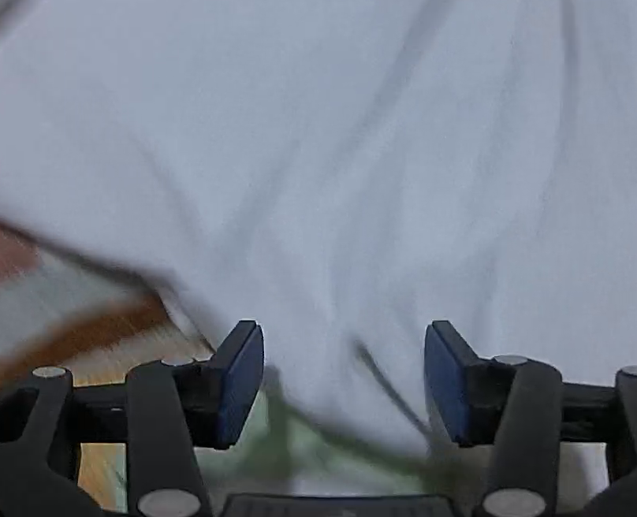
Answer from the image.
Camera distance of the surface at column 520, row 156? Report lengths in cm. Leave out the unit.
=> 24.8
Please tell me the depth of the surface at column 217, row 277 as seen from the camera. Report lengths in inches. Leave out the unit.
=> 9.0
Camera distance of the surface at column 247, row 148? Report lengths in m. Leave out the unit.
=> 0.258
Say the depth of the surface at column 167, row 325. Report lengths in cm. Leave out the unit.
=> 23.1
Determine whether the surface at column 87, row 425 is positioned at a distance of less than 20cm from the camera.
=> yes
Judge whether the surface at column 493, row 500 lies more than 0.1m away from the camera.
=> no
